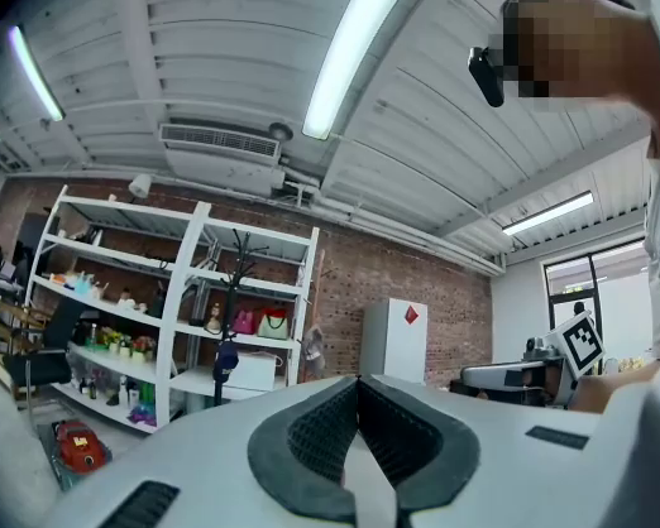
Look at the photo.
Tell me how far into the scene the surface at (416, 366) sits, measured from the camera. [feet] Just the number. 5.5
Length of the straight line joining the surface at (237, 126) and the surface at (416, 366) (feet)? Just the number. 10.3
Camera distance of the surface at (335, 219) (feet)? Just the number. 7.8
